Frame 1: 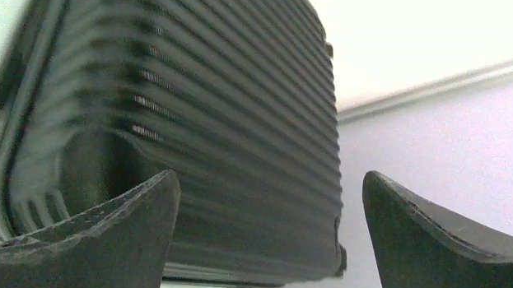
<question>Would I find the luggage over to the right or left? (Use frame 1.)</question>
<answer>left</answer>
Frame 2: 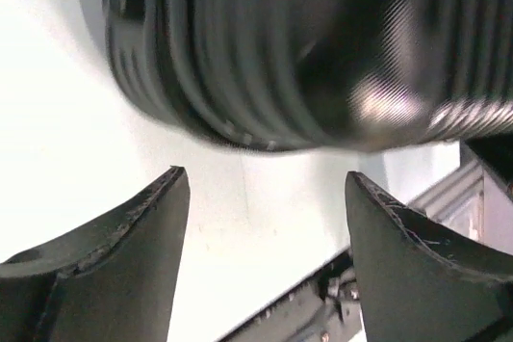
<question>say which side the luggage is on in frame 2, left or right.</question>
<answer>right</answer>
